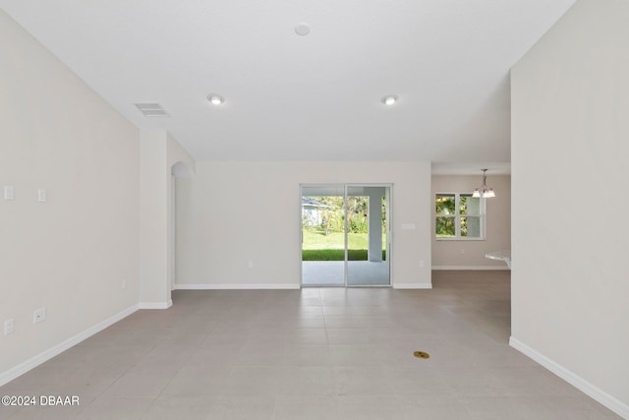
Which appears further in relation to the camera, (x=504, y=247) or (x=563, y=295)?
(x=504, y=247)

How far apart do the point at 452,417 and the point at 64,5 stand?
425cm

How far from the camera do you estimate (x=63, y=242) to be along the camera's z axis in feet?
9.63

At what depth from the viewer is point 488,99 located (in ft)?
11.6

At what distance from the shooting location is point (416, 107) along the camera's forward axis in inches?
148

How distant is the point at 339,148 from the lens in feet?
16.2

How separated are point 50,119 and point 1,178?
30.7 inches

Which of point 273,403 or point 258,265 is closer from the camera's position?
point 273,403

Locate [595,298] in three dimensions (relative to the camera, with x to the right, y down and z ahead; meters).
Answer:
(2.05, 0.65, 2.12)

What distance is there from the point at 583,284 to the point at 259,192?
4567 mm

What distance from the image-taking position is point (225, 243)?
541 centimetres

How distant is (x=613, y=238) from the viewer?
199 centimetres

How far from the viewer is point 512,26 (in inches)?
98.7

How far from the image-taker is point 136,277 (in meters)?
4.21

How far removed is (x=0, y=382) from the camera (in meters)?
2.29

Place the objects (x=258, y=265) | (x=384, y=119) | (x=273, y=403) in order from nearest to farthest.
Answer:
(x=273, y=403) → (x=384, y=119) → (x=258, y=265)

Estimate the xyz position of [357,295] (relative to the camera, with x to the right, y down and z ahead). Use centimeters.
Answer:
(73, 147, 498)

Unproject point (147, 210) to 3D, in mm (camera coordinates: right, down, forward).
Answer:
(-2444, 0, 4258)

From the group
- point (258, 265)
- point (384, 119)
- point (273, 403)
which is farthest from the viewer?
point (258, 265)

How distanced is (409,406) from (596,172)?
216 cm

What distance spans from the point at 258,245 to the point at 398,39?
157 inches

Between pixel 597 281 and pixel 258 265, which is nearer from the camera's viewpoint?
pixel 597 281

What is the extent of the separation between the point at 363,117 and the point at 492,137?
86.3 inches
